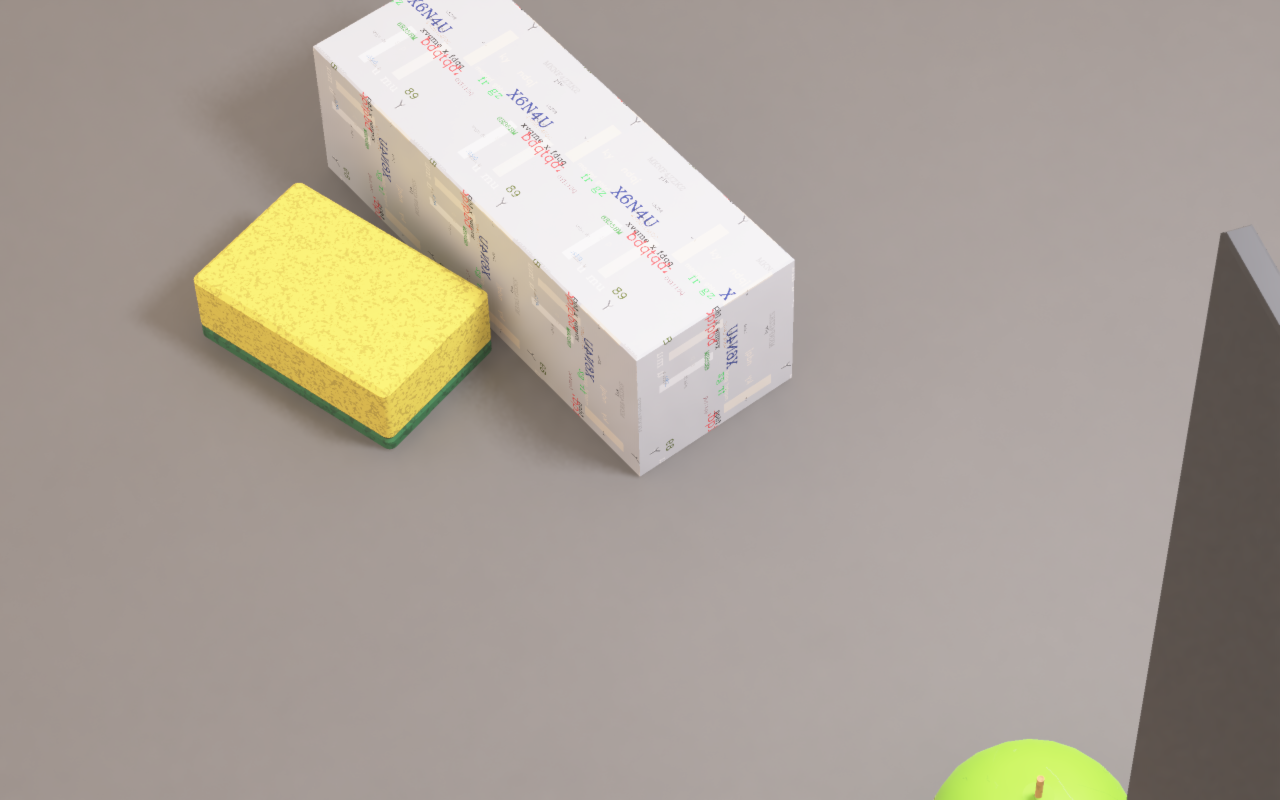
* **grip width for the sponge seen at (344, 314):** 0.07 m
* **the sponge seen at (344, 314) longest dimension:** 0.10 m
